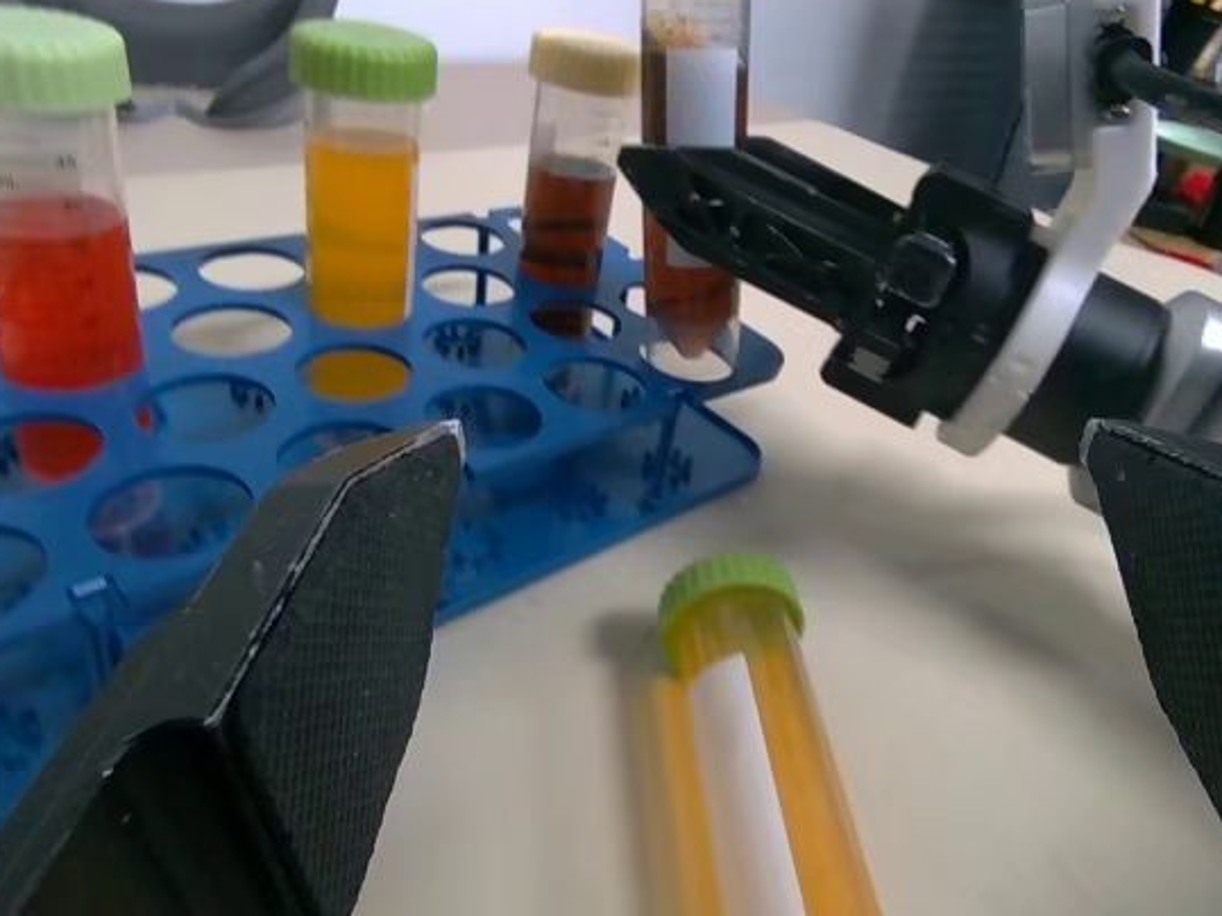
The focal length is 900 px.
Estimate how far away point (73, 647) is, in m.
0.190
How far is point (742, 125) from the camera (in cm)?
25.8
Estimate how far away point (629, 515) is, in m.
0.272
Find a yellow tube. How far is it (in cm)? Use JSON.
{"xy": [787, 846], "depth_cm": 16.8}
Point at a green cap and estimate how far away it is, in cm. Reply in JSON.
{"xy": [354, 60], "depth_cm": 22.8}
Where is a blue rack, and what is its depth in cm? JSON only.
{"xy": [112, 495], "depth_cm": 18.7}
